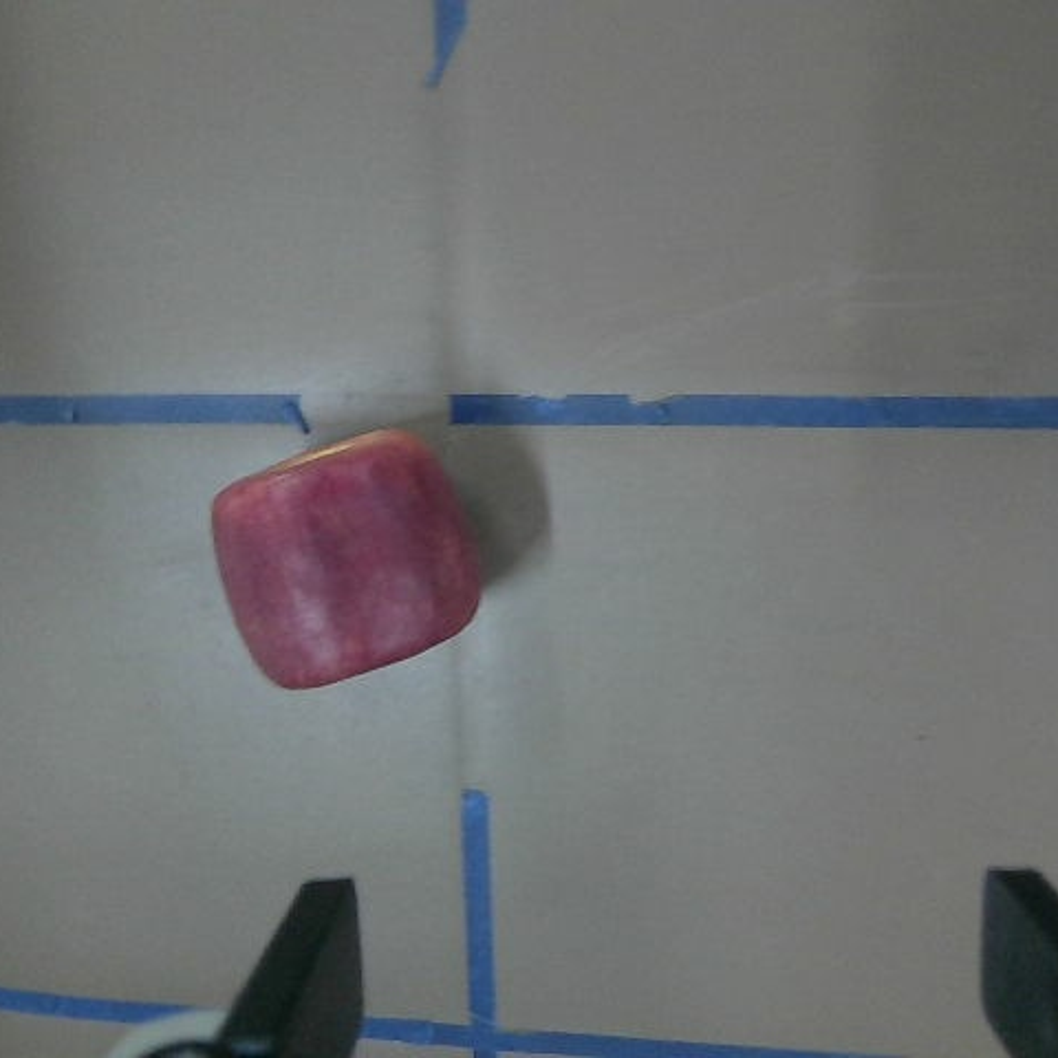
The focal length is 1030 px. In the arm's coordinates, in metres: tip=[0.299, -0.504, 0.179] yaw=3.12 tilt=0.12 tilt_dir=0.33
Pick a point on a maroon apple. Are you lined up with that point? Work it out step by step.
Maroon apple: pixel (347, 552)
Going straight down, the gripper lands at: (690, 616)
Offset right in the image ≈ -0.093 m
Offset up in the image ≈ 0.034 m
Image right, in the arm's axes = (cos(yaw), sin(yaw)) = (cos(3.12), sin(3.12)) = (-1.000, 0.022)
Image up, in the arm's axes = (-sin(yaw), cos(yaw)) = (-0.022, -1.000)
Move = offset right · image right + offset up · image up = -0.093 · (-1.000, 0.022) + 0.034 · (-0.022, -1.000) = (0.092, -0.036) m
Target = tip + move = (0.299, -0.504) + (0.092, -0.036) = (0.391, -0.540) m
Distance to move = √(0.092² + (-0.036)²) = 0.099 m
Lined up (within 0.02 m)? 0.099 ≥ 0.02, so no
